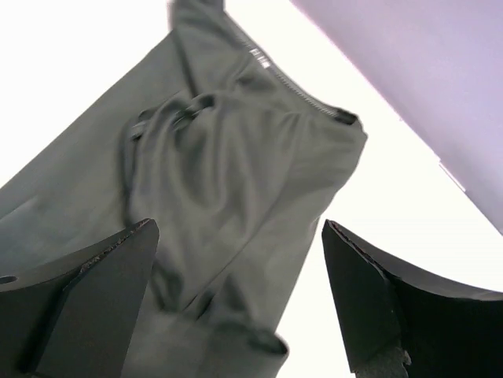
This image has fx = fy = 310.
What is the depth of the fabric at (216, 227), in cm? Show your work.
Actual span ≈ 19.5 cm
Edge pixels: (83, 114), (291, 291)
Span in pixels = √((291 − 83)² + (291 − 114)²) = 273 px
Depth = focal length × actual span ÷ span in pixels = 310 × 19.5 ÷ 273 = 22.1 cm
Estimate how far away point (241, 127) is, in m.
0.246
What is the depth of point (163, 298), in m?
0.184
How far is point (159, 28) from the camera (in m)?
0.237
